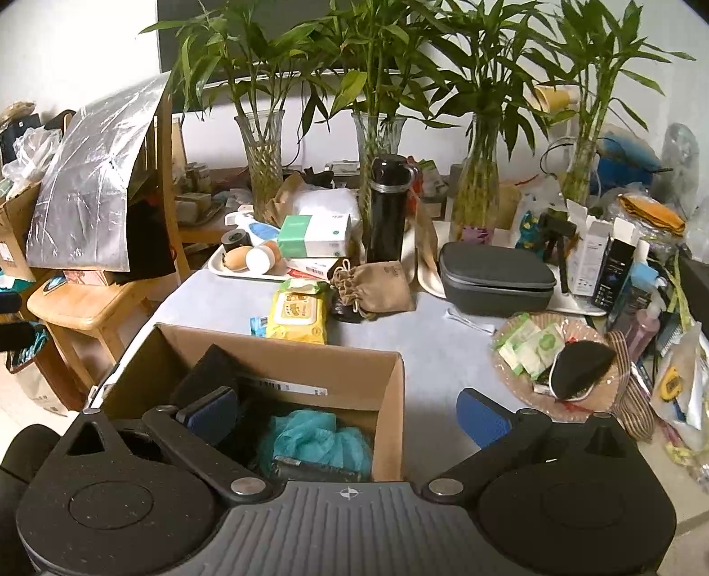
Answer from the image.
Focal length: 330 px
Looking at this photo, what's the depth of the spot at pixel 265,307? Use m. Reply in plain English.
The spot at pixel 265,307 appears at a camera distance of 0.587 metres.
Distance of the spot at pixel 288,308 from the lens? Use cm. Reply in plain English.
The z-distance from the camera to the spot at pixel 288,308 is 51.4 centimetres.
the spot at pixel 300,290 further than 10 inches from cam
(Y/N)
Y
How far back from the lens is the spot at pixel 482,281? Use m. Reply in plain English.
Relative to the camera, the spot at pixel 482,281 sits at a depth of 0.524 metres.
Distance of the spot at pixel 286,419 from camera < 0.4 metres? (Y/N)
Y
